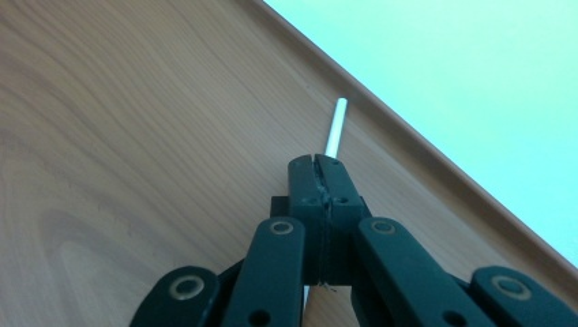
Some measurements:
### I want to know how far the surface at column 147, row 236 is from the camera.
[A] 23.8 cm
[B] 11.4 cm
B

### Check whether the distance from the camera to the thin white chopstick at column 334, row 127 exceeds 7 cm.
[A] No
[B] Yes
B

### Am I right that the surface at column 213, row 191 is closer to the camera than the surface at column 267, row 226, or not?
[A] Yes
[B] No
B

### Based on this photo, what's the distance between the surface at column 267, row 226 and the thin white chopstick at column 334, row 127?
[A] 3.1 cm
[B] 2.1 cm
[C] 6.7 cm
[D] 4.5 cm
C

